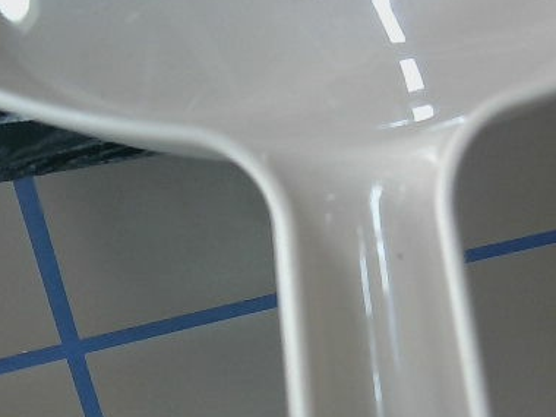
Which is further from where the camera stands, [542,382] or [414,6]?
[542,382]

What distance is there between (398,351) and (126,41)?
0.123m

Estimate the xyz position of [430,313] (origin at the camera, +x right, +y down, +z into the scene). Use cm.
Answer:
(2.7, 1.9, 11.9)

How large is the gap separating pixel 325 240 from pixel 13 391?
1.137 feet

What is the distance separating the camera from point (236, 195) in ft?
1.335

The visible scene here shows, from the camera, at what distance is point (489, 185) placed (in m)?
0.439

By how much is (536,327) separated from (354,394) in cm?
41.7

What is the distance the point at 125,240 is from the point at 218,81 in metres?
0.229

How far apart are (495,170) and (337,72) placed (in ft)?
0.885

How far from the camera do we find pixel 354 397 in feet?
0.380

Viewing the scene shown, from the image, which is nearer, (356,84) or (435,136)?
(435,136)

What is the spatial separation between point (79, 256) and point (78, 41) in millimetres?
230

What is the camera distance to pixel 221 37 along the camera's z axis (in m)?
0.201

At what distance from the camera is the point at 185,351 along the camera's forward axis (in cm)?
43.4

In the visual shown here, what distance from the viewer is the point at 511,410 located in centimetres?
50.9

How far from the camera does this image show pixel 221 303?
42.8 cm

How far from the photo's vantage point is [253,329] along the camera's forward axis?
1.434ft

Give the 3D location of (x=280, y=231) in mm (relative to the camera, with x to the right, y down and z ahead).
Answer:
(0, 4, 123)

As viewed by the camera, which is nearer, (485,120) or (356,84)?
(485,120)

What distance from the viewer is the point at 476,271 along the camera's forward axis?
45.9 cm

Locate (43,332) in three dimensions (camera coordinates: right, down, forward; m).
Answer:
(-0.137, 0.073, 0.410)

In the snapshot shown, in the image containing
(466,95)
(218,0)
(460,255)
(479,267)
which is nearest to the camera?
(460,255)

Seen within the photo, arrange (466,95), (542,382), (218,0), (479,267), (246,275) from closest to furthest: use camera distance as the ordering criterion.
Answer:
1. (466,95)
2. (218,0)
3. (246,275)
4. (479,267)
5. (542,382)
